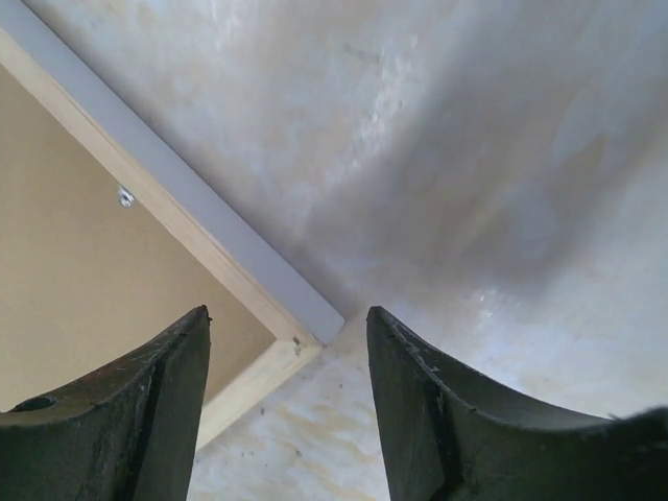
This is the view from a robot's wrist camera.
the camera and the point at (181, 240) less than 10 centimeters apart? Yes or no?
No
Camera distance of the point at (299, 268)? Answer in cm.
I'd estimate 18.5 centimeters.
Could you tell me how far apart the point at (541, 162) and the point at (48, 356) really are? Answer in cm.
My estimate is 29.0 centimeters.
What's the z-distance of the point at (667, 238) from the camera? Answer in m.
Its depth is about 0.134 meters.
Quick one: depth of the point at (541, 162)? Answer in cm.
It's 13.7 centimeters away.
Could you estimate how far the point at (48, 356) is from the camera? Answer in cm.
Close to 27.0 centimeters.
